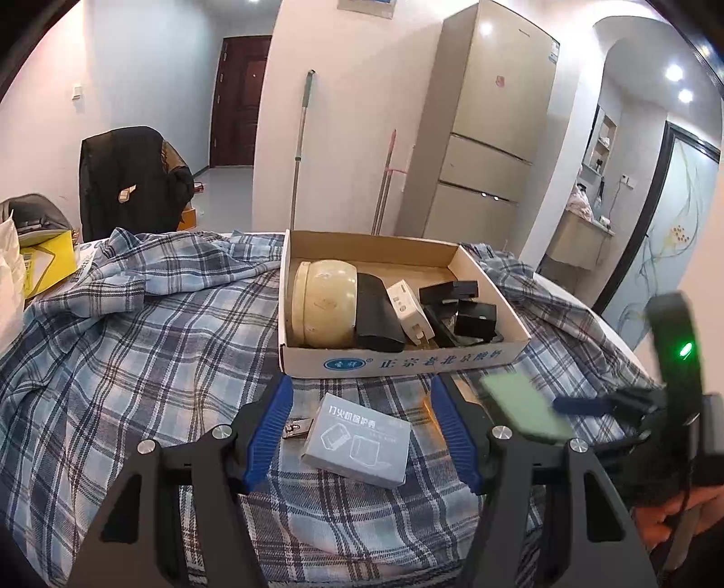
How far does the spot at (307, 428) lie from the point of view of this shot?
0.18 meters
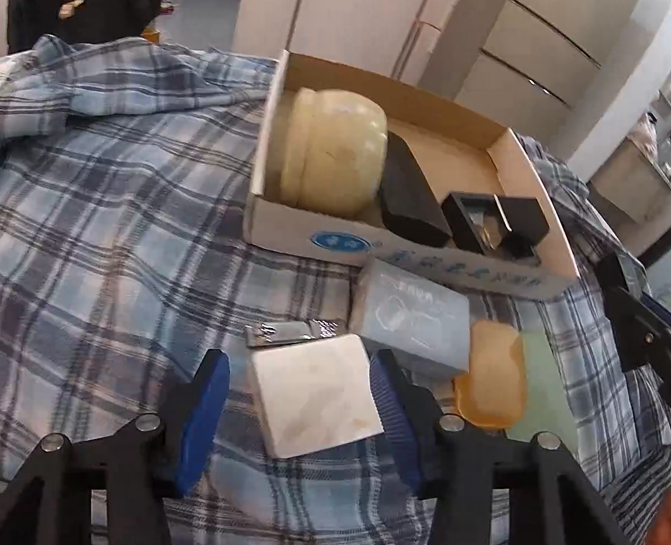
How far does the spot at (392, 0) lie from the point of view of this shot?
1.16 meters
